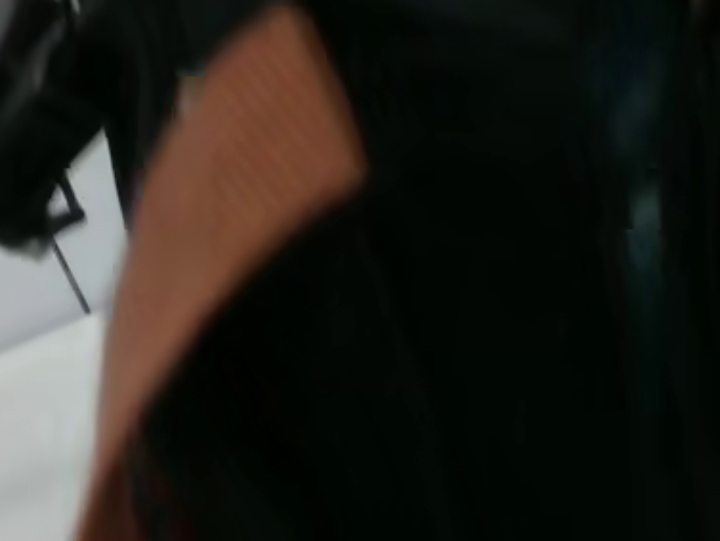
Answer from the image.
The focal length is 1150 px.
Checking: how far is the spot at (75,253) from the spot at (27,327) in centimetres? approx. 6.4 centimetres
distance from camera to the spot at (27,327) in centimetres? approx. 84.4 centimetres
Distance from the spot at (98,278) to the spot at (2,274) in centimetres? approx. 6.2 centimetres
Please tell me the depth of the spot at (98,197) as seen from the camera. Report lengths in centimetres. approx. 83.0 centimetres
Does the spot at (75,253) sit beyond the 50 centimetres mark from the camera? (yes/no) yes
What distance separates the spot at (4,312) from the camera in centimetres? approx. 83.3 centimetres
Taking depth into account, what's the distance between the spot at (4,312) and the spot at (98,197) in centimetres? approx. 10.2 centimetres
